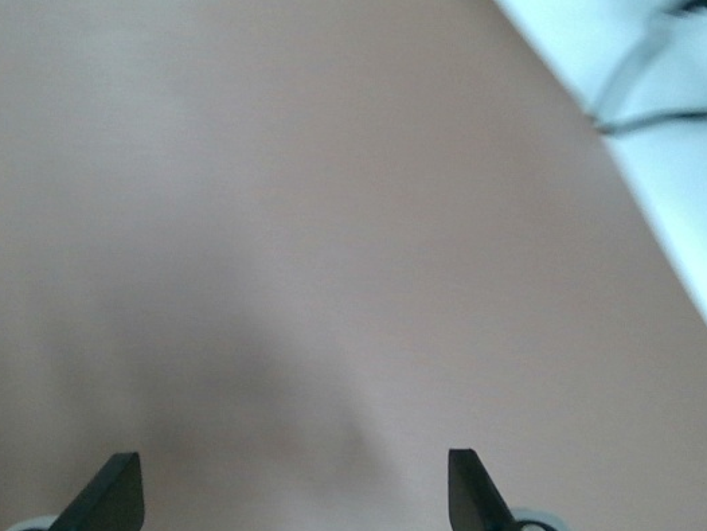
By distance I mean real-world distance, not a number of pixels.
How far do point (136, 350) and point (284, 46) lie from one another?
0.681 feet

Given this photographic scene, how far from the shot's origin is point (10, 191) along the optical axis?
274mm

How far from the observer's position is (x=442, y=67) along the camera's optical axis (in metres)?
0.343

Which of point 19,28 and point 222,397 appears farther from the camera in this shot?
point 19,28

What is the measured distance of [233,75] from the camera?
31.8 cm

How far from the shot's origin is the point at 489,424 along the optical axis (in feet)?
0.893

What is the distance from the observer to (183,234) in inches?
11.06

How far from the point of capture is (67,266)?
0.266 metres

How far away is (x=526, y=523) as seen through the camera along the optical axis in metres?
0.109

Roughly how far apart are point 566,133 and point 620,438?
187 mm

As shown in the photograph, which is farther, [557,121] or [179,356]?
[557,121]

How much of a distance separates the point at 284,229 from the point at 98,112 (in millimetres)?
130

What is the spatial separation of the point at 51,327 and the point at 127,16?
0.657ft

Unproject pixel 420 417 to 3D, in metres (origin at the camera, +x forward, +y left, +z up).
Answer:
(0.268, -0.034, -0.078)

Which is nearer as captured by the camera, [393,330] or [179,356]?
[179,356]

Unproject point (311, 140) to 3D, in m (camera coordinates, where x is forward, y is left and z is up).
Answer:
(0.311, 0.026, 0.075)

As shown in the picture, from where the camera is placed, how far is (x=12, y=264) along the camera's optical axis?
26.2 centimetres

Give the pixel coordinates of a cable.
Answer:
[683, 114]
